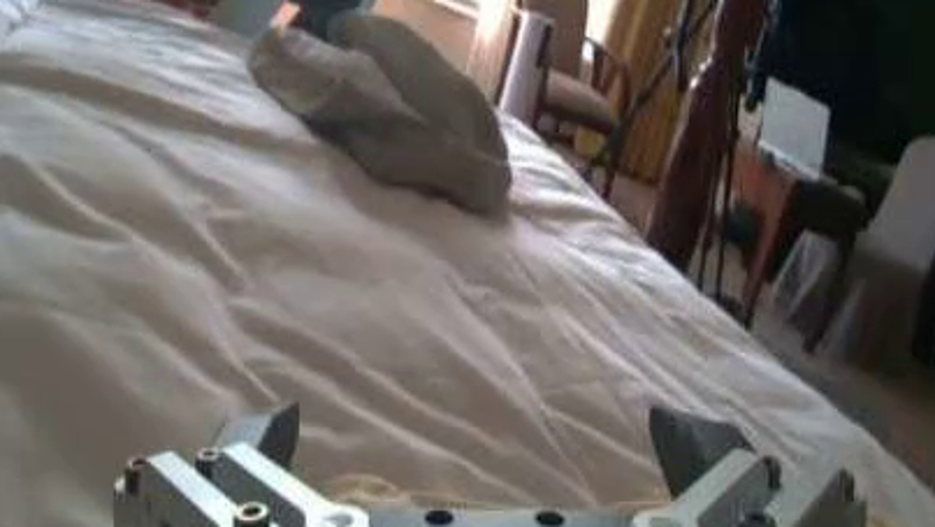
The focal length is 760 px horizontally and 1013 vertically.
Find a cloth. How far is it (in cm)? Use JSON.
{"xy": [379, 96], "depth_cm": 116.8}
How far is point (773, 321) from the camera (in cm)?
370.1
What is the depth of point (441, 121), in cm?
123.2
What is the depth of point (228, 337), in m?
0.603
